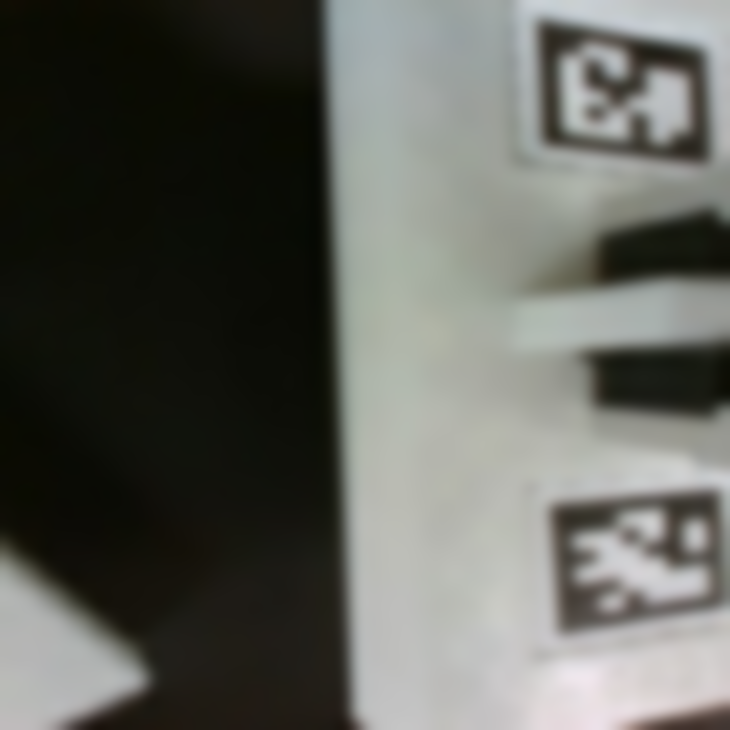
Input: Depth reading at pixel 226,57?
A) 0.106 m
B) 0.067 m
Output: A
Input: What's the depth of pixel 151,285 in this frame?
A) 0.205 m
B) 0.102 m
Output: B
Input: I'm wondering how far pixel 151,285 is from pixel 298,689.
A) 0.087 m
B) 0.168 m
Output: A
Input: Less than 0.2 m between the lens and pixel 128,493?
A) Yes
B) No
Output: A
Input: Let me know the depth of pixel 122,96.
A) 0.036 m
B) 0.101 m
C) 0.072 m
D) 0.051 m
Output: B
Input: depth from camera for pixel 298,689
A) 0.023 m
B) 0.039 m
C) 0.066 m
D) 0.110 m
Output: D
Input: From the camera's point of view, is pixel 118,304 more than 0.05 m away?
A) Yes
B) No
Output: A
